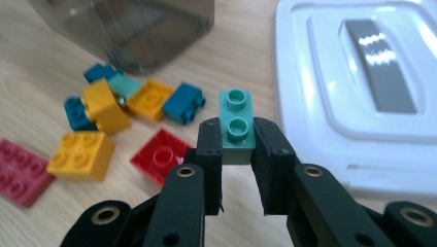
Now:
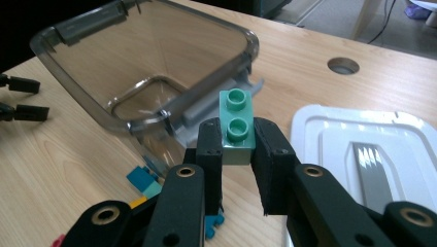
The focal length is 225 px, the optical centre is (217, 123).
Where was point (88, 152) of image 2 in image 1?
[37, 65]
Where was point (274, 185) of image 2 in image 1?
on the gripper
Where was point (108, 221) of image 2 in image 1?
on the gripper
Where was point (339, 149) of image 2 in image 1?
[331, 27]
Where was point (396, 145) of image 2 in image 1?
[394, 18]
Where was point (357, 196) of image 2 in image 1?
[356, 62]
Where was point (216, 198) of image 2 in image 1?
on the gripper
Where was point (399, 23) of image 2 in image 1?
out of view
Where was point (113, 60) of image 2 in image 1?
out of view
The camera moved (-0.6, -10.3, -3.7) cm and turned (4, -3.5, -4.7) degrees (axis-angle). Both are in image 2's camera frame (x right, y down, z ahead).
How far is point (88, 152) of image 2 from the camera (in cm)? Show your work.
In image 1: (37, 65)
Lens distortion: small
Without the rotation = (37, 65) rotated by (-4, 3.5, 4.7) degrees = (66, 71)
Shift in y = 71 - 152 = -81 px
Pixels from centre = 71 - 123 = -52 px
Depth = (focal length · move down - pixels from centre · move ahead) / shift = (225 · (-10.3) - (-52) · (-3.7)) / (-81) = (-2317.5 - 192.4) / (-81) = -2509.9 / (-81) = 31.0 cm
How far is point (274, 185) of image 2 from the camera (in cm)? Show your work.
In image 1: it moves with the camera, so can't triangulate
Estimated depth ≈ 7.6 cm
